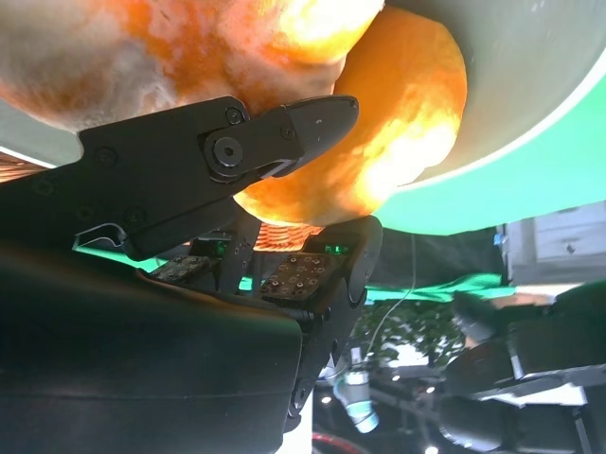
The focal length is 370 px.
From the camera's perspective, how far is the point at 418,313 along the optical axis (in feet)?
13.42

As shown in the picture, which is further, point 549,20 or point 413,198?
point 413,198

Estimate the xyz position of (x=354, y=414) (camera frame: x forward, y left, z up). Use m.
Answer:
(1.144, -0.147, -0.591)

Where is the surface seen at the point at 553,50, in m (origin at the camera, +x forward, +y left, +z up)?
(0.106, -0.072, 0.051)

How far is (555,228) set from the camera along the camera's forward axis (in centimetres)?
170.8

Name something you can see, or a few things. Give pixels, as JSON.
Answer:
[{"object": "roll", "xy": [389, 160]}]

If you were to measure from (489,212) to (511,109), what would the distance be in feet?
1.57

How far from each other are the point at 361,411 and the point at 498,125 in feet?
3.88

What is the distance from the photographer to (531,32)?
11.2 centimetres

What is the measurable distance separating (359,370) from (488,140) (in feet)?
3.69

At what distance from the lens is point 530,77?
117 millimetres

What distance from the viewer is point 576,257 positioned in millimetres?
1640

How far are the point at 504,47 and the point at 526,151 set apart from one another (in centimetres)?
26.8

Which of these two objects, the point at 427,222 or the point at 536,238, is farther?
the point at 536,238

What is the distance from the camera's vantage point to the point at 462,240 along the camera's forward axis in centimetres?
106.3

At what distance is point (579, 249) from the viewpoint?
5.343 feet

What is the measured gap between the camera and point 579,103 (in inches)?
10.51

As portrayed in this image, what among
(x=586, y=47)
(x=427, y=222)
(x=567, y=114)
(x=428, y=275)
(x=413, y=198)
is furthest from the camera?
(x=428, y=275)
